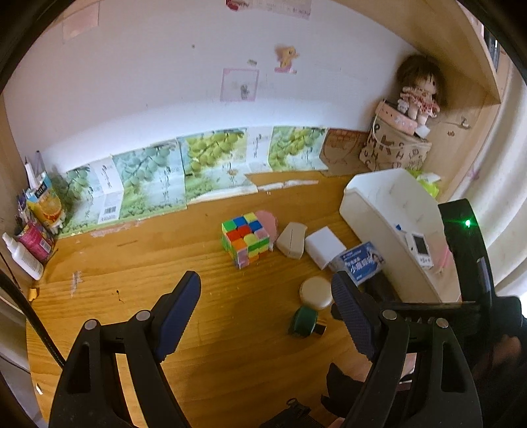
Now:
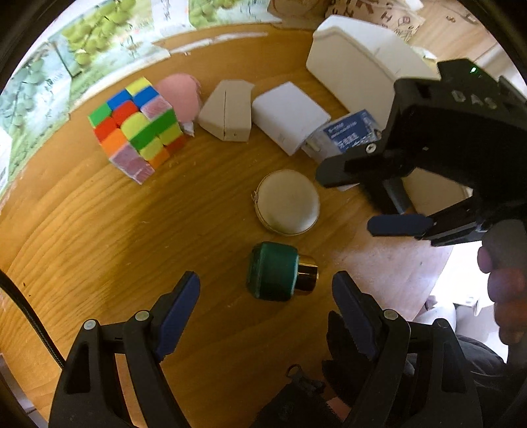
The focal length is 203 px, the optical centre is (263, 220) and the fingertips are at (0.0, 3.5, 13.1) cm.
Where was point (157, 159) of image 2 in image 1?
[253, 258]
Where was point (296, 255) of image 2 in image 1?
[316, 314]
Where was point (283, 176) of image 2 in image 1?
[316, 279]
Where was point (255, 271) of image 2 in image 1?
[294, 321]
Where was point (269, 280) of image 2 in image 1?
[300, 324]
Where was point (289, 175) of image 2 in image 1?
[319, 279]
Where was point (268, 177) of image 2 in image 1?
[308, 279]
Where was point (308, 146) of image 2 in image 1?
[331, 265]
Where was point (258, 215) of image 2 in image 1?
[300, 297]
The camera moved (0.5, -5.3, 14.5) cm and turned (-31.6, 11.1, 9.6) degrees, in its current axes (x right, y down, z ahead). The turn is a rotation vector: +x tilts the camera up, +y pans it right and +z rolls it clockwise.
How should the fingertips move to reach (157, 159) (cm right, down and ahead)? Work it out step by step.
In image 1: (253, 258)
Lens distortion: too large to triangulate
Estimated depth ~ 14.0 cm
Right of the camera ~ -8.4 cm
Down from the camera ~ -4.8 cm
Offset = (right, down, depth) - fingertips = (-8.4, -4.8, 14.0) - (0.0, 3.5, 13.1) = (-8.4, -8.3, 0.9) cm
Between the fingers? no
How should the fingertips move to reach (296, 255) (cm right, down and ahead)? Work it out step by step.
In image 1: (316, 314)
Lens distortion: too large to triangulate
Estimated depth ~ 12.7 cm
Right of the camera = (x - centre x) * depth / focal length = (296 - 263) * 12.7 / 203 = 2.1 cm
Down from the camera = (y - centre y) * depth / focal length = (255 - 220) * 12.7 / 203 = 2.2 cm
Offset = (right, down, depth) - fingertips = (2.1, 2.2, 12.7) - (0.0, 3.5, 13.1) = (2.1, -1.3, -0.4) cm
Between the fingers? maybe
